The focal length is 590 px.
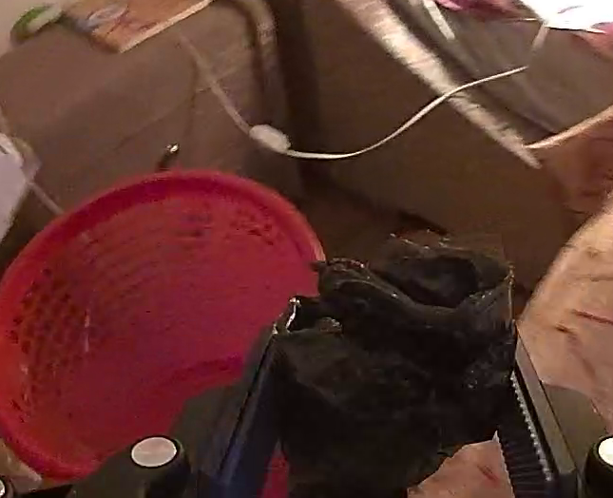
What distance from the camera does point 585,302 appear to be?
19.5 cm

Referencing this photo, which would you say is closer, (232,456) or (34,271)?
(232,456)

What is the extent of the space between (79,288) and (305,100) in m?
0.677

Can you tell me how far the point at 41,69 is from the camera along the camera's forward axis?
0.812m

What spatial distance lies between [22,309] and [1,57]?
0.735 meters

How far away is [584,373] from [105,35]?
2.855 feet

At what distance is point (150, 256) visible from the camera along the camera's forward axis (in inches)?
15.66

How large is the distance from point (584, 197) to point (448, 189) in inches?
18.98

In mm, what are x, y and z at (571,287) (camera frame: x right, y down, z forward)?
(101, 16, 210)

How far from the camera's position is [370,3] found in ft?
2.594

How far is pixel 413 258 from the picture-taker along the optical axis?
108 millimetres

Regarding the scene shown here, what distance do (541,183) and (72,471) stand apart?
659 millimetres

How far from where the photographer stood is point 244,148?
3.156ft

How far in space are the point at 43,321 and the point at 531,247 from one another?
0.682 metres

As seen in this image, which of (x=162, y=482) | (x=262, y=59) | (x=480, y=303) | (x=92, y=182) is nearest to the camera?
(x=162, y=482)

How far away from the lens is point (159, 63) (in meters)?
0.792

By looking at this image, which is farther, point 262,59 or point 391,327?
point 262,59

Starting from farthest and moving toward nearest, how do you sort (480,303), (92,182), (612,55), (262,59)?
(262,59) → (92,182) → (612,55) → (480,303)

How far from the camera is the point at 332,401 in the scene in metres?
0.095

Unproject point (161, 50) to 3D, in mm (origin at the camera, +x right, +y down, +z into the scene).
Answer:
(-216, -280, 796)

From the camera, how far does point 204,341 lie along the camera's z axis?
460 mm

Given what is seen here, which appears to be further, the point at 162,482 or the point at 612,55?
the point at 612,55

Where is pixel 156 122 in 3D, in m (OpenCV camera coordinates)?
(-0.222, -0.180, 0.822)
